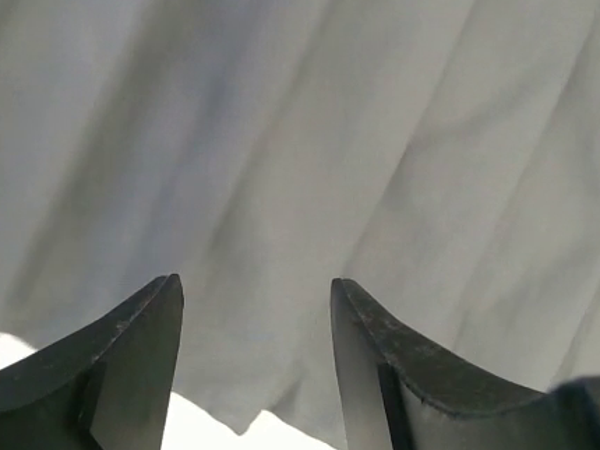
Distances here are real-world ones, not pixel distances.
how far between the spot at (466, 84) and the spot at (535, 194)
About 69 mm

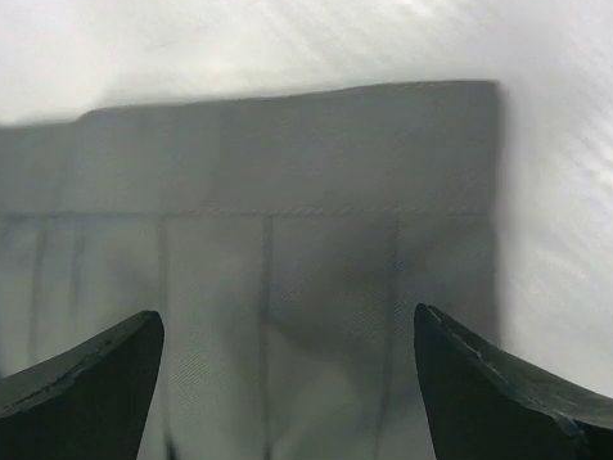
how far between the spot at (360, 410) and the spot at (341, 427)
About 10 mm

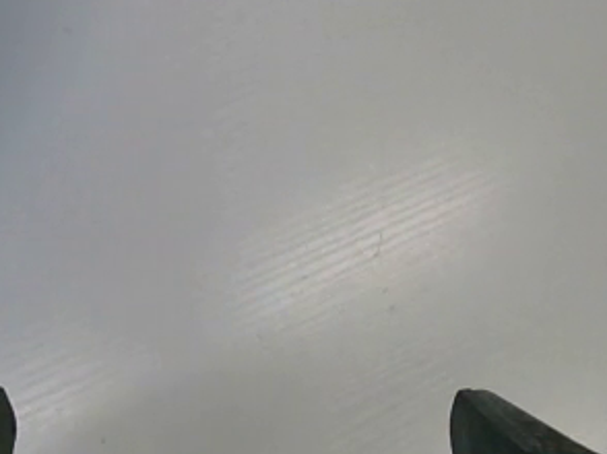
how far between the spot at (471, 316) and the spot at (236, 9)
About 183 mm

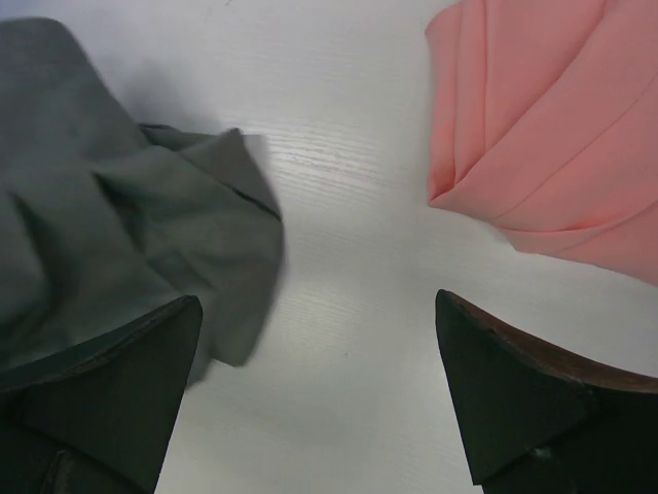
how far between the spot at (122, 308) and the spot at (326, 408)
About 184 mm

